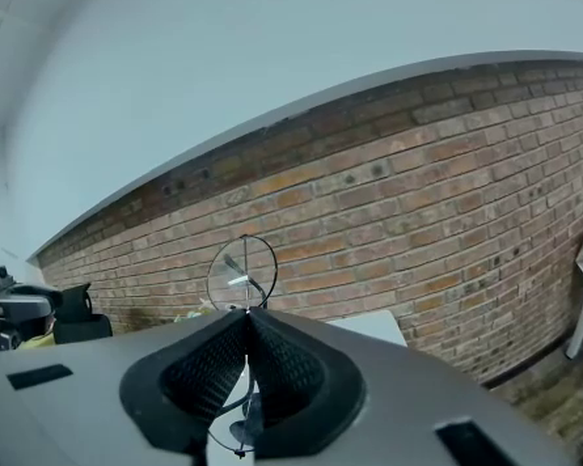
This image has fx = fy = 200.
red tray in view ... Nope
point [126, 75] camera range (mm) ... 416
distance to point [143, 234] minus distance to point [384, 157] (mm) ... 178
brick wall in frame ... Yep
